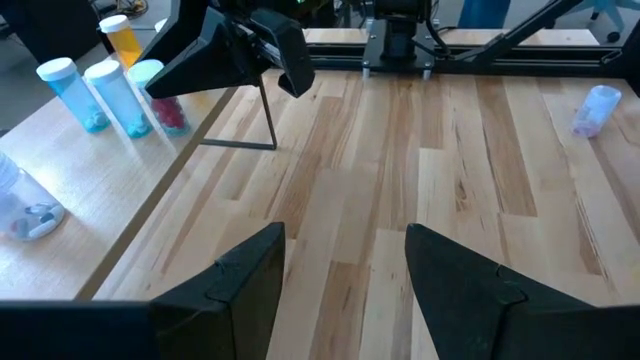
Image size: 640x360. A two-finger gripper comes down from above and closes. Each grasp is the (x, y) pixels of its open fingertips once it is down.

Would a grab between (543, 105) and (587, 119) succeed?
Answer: No

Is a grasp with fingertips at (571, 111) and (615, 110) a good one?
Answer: Yes

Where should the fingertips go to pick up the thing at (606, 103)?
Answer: [[571, 105], [618, 119]]

